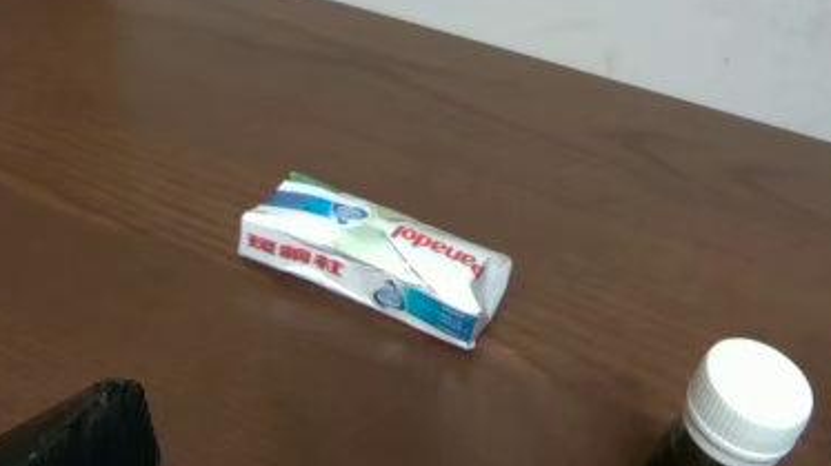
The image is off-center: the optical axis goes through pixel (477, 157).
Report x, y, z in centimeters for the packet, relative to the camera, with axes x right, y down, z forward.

[-4.6, 4.5, 32.4]

